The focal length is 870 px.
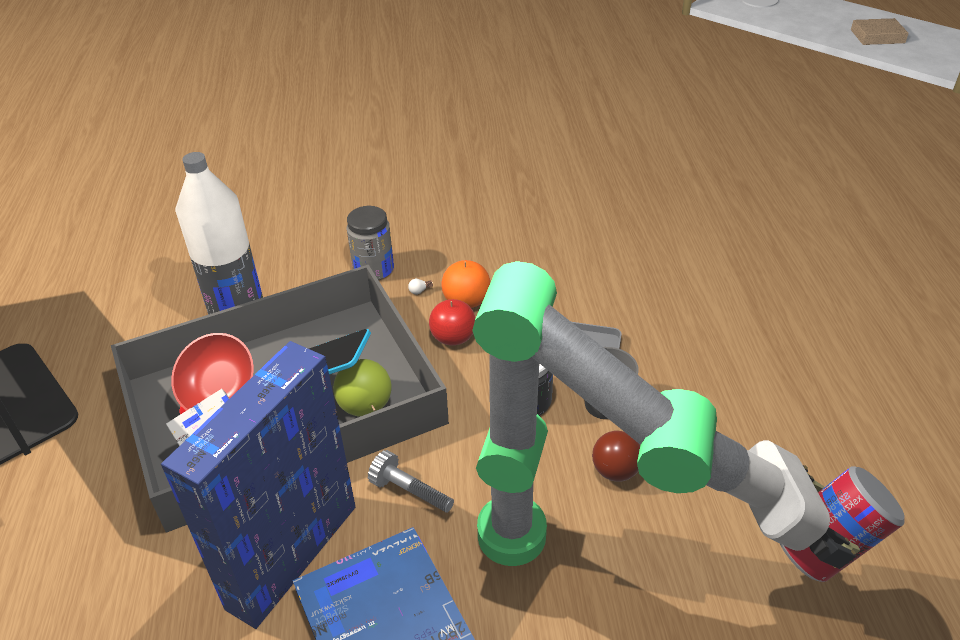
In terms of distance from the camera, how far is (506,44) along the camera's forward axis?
2114 mm

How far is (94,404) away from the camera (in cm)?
128.5

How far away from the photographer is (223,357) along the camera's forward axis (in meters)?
1.246

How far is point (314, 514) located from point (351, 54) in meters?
1.362

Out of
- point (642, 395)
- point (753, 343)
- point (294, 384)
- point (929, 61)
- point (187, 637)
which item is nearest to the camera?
point (642, 395)

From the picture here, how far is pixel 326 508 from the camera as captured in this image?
3.518 ft

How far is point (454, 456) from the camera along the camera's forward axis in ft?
3.943

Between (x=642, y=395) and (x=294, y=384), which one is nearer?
(x=642, y=395)

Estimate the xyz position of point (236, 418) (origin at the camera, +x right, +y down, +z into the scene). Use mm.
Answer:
(-248, 100, 887)

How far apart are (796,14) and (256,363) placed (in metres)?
1.623

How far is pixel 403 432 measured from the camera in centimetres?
121.1

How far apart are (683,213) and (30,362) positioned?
1.125 meters

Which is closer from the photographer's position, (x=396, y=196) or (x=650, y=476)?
(x=650, y=476)

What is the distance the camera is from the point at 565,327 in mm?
816

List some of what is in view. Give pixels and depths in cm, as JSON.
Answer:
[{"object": "ball", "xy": [616, 456], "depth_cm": 112.2}, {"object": "bolt", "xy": [405, 481], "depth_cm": 113.3}]

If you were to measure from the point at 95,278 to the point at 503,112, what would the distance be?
2.918ft

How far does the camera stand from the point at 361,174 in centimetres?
171.5

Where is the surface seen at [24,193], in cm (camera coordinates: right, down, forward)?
(-88.3, -24.5, 169.0)
